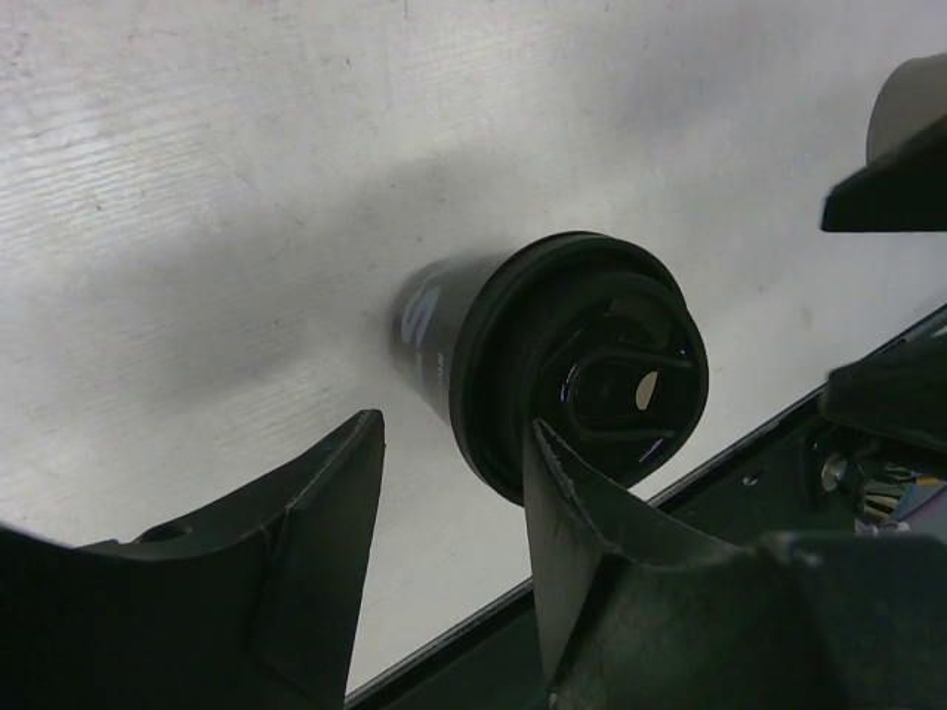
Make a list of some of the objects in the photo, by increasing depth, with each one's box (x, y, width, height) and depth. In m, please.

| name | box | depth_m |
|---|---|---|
| gray cylindrical object | [391, 232, 318, 271] | 0.169 |
| gray cylindrical object | [867, 55, 80, 108] | 0.368 |

